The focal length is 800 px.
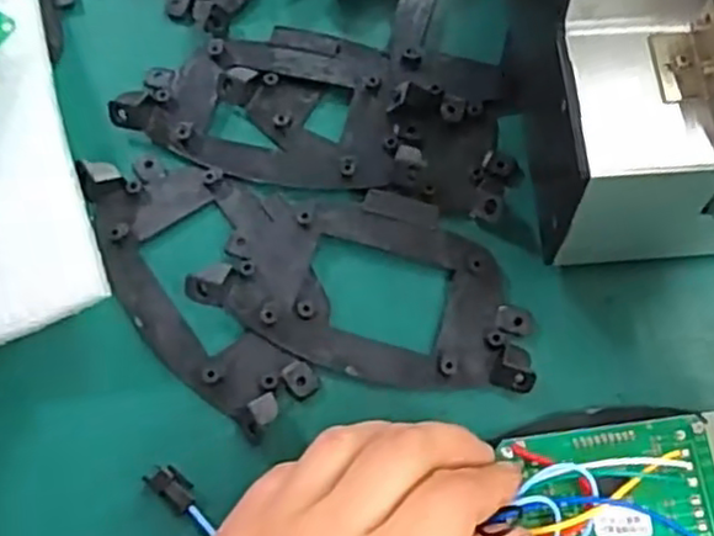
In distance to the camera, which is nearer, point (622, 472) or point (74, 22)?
point (622, 472)

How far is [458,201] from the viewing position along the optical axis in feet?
1.034

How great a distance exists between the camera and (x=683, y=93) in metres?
0.237

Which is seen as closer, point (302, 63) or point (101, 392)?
point (101, 392)

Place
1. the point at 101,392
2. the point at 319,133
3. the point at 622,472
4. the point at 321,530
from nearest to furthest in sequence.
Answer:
the point at 321,530 < the point at 622,472 < the point at 101,392 < the point at 319,133

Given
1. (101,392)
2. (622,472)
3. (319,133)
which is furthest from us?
(319,133)

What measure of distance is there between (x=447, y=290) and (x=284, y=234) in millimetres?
66

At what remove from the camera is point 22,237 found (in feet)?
0.988

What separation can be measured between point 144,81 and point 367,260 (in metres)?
0.122

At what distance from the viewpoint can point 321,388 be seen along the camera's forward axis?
0.295 meters

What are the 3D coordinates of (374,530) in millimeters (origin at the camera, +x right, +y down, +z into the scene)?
(5, 70, 217)

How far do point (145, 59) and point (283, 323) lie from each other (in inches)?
5.25

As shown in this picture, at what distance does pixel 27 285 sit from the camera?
29.7 centimetres

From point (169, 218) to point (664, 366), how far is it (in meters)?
0.200

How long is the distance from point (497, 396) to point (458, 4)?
0.176 metres

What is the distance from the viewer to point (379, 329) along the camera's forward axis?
299mm

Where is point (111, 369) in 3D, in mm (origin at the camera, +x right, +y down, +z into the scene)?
(-87, 36, 300)

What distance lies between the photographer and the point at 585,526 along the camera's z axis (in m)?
0.261

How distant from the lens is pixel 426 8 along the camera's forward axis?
35.4 cm

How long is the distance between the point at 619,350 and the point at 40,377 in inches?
8.25

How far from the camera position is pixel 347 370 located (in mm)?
293

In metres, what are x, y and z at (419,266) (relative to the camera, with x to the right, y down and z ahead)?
(0.024, -0.001, 0.307)
